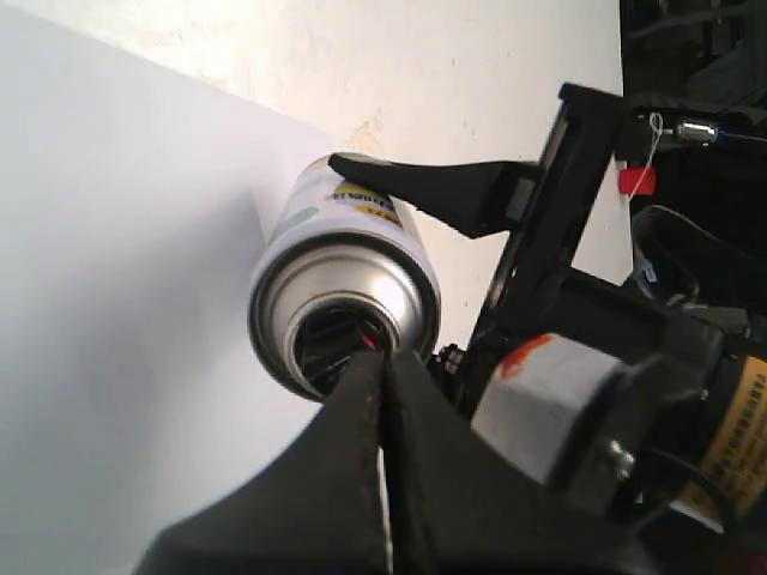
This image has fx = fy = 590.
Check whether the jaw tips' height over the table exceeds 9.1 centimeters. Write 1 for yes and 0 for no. 1
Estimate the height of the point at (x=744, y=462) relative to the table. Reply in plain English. It's 21.3 centimeters up.
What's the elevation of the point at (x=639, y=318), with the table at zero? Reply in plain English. It's 18.1 centimeters up.
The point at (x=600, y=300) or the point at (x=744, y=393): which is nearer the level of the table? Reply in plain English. The point at (x=600, y=300) is lower.
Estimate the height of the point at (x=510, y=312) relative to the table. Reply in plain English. It's 14.5 centimeters up.
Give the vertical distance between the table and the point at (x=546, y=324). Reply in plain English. It's 15.6 centimeters up.
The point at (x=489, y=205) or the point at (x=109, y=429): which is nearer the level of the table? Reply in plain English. It's the point at (x=109, y=429).
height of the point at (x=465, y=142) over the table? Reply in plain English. It's 0.0 centimeters up.
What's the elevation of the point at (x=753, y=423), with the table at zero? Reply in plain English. It's 21.5 centimeters up.
